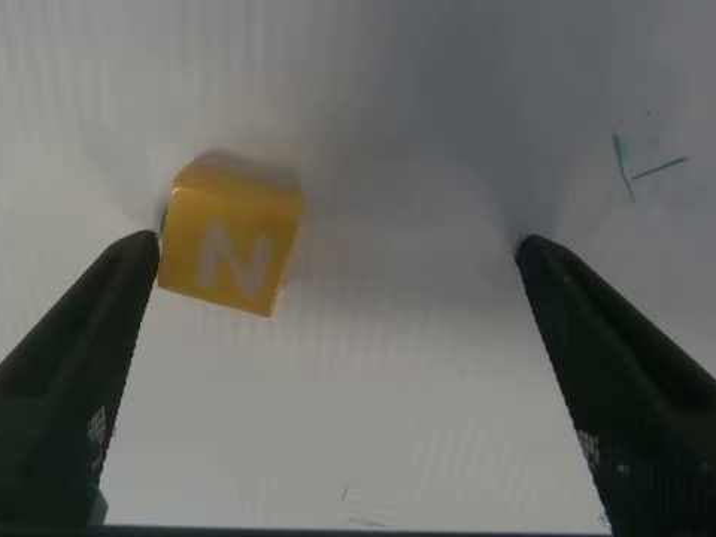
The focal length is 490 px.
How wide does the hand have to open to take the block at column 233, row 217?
About 29 mm
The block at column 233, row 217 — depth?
About 108 mm
